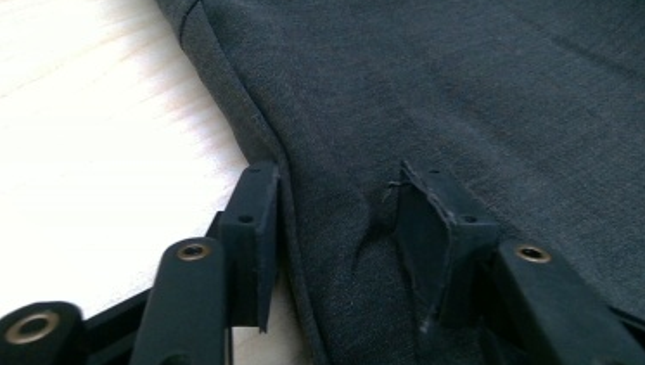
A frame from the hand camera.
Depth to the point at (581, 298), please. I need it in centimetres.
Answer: 6.0cm
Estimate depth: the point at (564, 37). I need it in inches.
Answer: 7.4in
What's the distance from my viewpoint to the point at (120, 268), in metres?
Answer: 0.100m
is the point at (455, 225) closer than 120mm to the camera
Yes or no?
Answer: yes
